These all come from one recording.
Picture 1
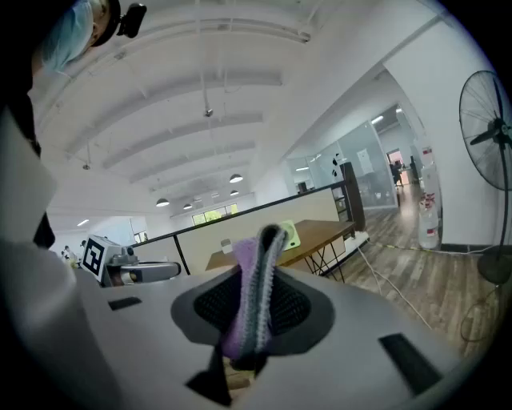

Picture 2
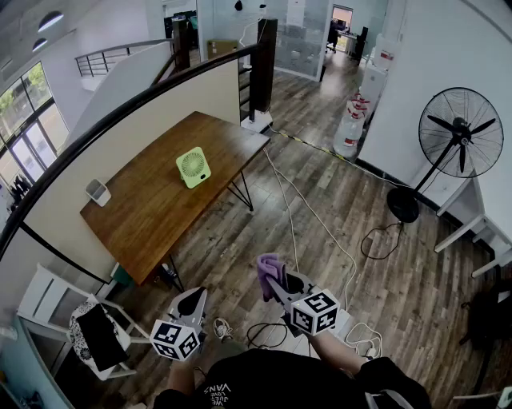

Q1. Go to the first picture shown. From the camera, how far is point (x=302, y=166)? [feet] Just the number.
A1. 14.6

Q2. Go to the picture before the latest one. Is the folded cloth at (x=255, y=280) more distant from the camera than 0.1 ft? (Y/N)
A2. Y.

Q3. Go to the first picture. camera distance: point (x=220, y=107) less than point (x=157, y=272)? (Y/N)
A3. N.

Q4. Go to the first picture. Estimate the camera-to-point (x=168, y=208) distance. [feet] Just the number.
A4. 16.6

